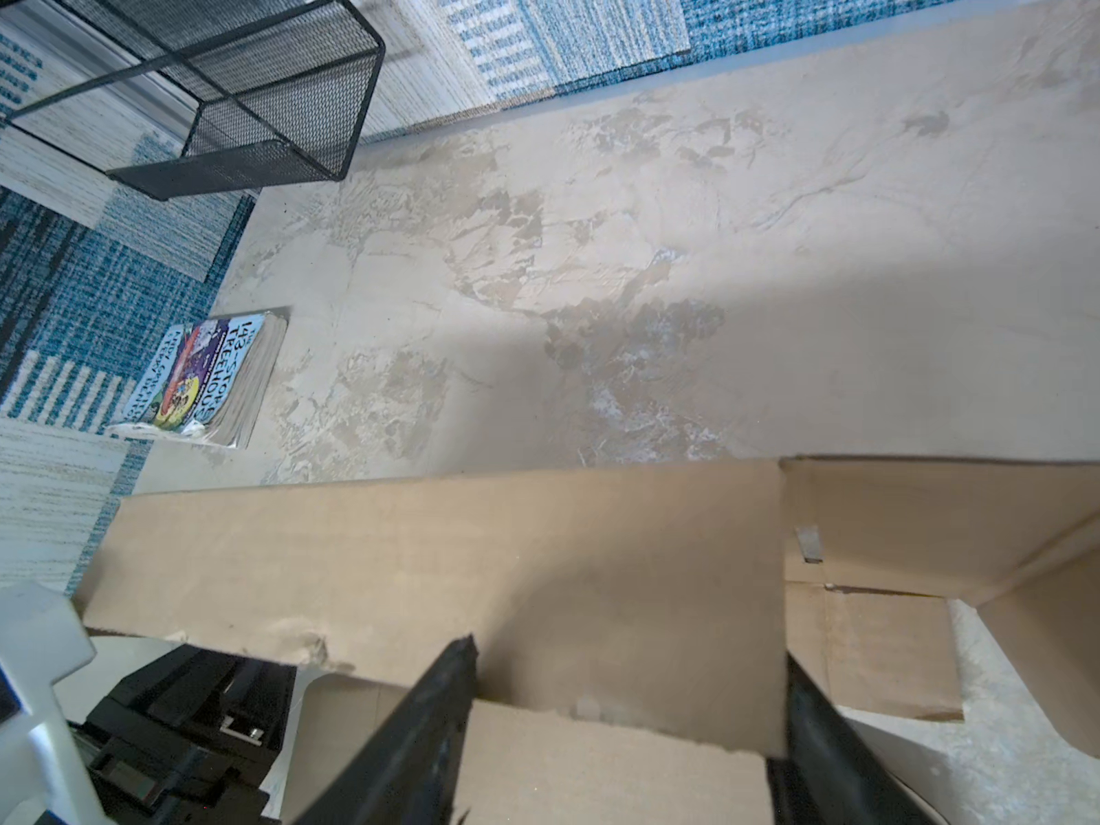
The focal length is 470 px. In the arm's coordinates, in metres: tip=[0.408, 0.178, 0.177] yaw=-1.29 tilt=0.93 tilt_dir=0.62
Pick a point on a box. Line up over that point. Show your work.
Box: pixel (609, 577)
Where the gripper would land: (608, 672)
Error right in the image ~ 0.001 m
Error up in the image ~ 0.016 m
Image right, in the arm's axes = (cos(yaw), sin(yaw)) = (cos(-1.29), sin(-1.29)) = (0.277, -0.961)
Image up, in the arm's axes = (-sin(yaw), cos(yaw)) = (0.961, 0.277)
Move = error right * image right + error up * image up = 0.001 * (0.277, -0.961) + 0.016 * (0.961, 0.277) = (0.016, 0.003) m
Goal = tip + move = (0.408, 0.178) + (0.016, 0.003) = (0.424, 0.181) m
Length of the move = sqrt(0.016**2 + 0.003**2) = 0.016 m
Lined up to begin with (within 0.02 m)? 0.016 < 0.02, so yes
